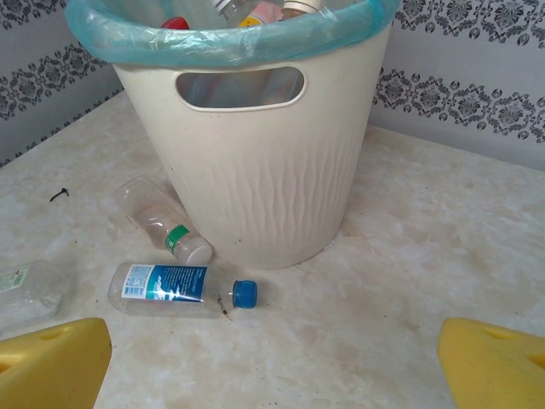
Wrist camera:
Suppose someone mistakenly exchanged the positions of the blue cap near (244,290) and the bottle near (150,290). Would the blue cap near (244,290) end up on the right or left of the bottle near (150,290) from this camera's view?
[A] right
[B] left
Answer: B
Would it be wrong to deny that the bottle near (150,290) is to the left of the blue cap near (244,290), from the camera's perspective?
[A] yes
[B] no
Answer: A
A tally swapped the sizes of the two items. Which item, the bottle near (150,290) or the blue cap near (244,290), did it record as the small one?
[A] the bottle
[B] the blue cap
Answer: A
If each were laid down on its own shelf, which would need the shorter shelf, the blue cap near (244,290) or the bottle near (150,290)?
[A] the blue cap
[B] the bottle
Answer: A
